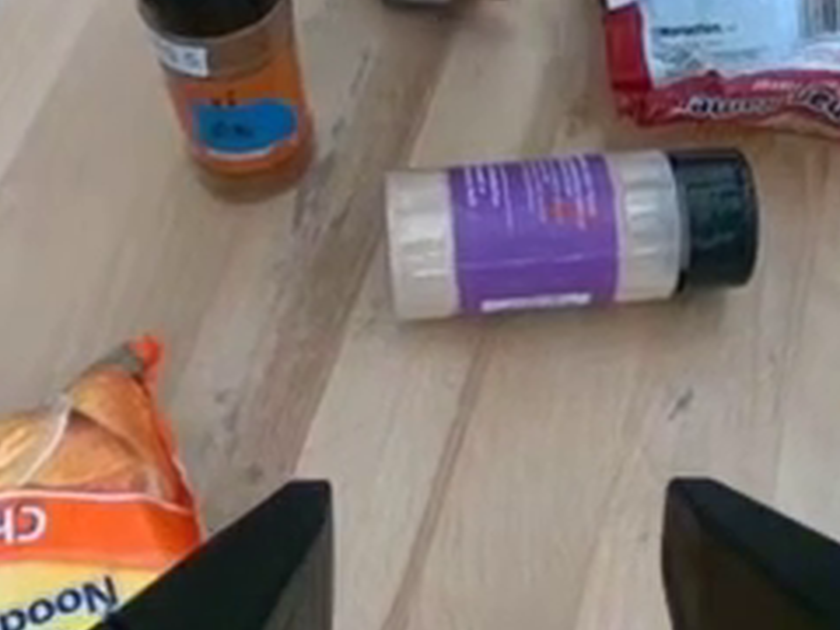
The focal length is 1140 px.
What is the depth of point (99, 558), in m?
0.29
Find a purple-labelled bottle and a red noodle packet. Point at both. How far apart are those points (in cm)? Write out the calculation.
Purple-labelled bottle: at (575, 229), depth ~ 33.8 cm
Red noodle packet: at (803, 8), depth ~ 37.0 cm
Offset in the image plane ~ 11.0 cm
Depth offset = 37.0 - 33.8 = 3.2 cm
Distance = sqrt(offset in the image plane**2 + depth offset**2) = sqrt(11.0**2 + 3.2**2) = 11.5 cm
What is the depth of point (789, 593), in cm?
7.9
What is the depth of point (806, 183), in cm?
39.0
